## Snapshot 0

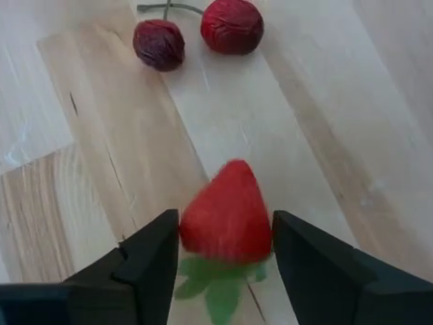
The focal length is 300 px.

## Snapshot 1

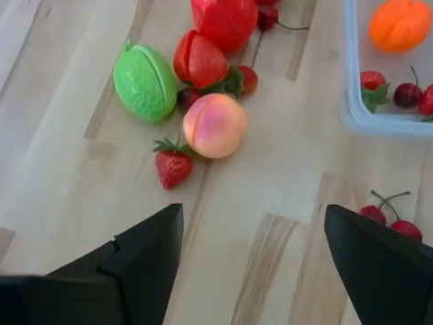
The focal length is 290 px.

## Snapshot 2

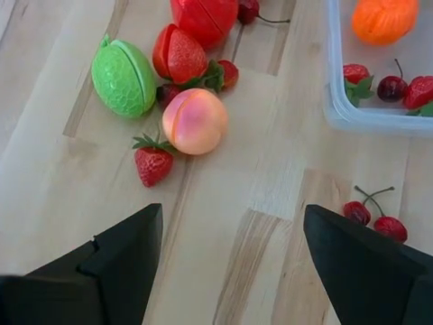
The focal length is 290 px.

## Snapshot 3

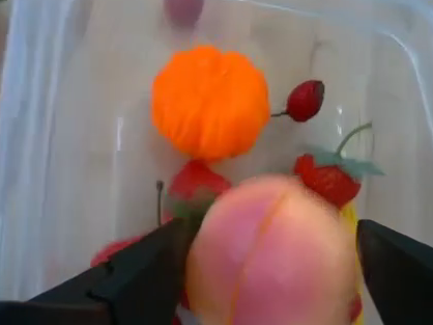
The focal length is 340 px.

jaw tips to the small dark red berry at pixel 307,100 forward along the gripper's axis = 8.2 centimeters
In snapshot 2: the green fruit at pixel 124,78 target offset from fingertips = left by 7.8 centimeters, up by 4.1 centimeters and forward by 14.6 centimeters
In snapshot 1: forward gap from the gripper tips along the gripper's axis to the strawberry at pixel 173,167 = 13.4 centimeters
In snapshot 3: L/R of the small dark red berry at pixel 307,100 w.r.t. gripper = right
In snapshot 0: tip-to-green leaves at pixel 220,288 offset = left by 0.2 centimeters, down by 2.8 centimeters and back by 0.2 centimeters
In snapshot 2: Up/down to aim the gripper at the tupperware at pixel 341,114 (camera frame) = up
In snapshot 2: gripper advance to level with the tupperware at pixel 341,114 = 11.2 centimeters
